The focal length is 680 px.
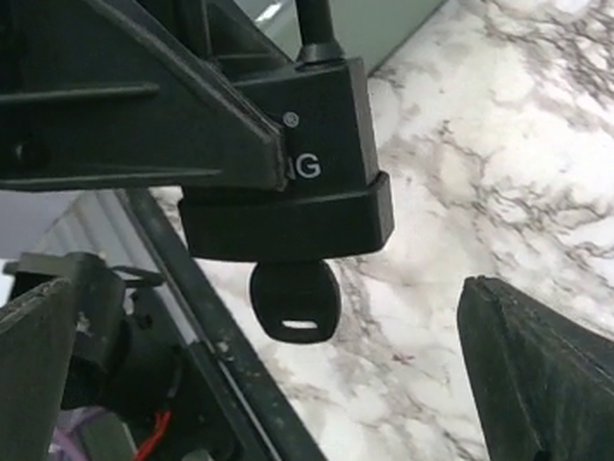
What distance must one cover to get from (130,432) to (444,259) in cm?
26.6

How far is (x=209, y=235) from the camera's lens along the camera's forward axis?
0.19m

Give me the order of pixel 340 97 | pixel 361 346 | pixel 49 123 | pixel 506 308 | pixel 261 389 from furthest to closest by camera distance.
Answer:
pixel 261 389, pixel 361 346, pixel 49 123, pixel 340 97, pixel 506 308

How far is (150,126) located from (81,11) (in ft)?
0.11

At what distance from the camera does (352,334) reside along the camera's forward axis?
45.7cm

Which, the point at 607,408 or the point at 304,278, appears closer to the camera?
the point at 607,408

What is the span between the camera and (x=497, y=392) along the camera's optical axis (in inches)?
4.99

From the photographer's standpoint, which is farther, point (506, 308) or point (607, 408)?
point (506, 308)

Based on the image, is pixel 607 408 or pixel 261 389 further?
pixel 261 389

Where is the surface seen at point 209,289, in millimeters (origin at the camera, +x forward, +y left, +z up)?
(558, 80, -48)

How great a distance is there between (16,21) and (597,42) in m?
0.41

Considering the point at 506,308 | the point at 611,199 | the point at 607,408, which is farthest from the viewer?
the point at 611,199

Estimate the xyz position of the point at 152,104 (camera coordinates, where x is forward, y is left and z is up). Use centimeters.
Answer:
(16.5, 3.8, 3.1)

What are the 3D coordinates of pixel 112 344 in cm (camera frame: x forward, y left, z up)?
(44.0, 12.6, -7.4)

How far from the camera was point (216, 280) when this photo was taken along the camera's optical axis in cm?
55.6

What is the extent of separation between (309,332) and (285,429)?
0.27 m

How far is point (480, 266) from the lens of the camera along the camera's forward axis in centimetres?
43.0

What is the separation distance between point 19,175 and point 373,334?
306mm

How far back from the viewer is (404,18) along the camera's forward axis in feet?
1.82

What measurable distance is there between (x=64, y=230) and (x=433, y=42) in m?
0.43

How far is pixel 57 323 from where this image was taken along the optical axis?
0.459ft

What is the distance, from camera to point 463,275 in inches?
17.08

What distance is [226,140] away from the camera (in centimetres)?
16.0
